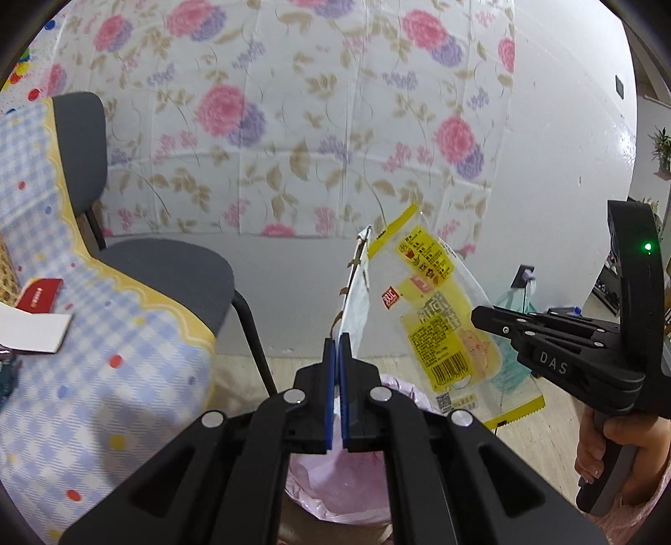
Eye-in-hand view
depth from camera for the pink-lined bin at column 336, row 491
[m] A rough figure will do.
Close to 0.32 m.
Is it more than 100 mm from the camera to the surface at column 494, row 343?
Yes
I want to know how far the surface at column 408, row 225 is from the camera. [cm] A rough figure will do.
Estimated at 23 cm.
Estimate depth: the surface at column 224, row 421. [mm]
I'd estimate 64 mm.
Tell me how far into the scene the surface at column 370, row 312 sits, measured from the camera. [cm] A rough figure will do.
It's 72 cm away.
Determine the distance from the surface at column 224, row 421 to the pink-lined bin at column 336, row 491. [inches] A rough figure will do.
The distance is about 15 in.
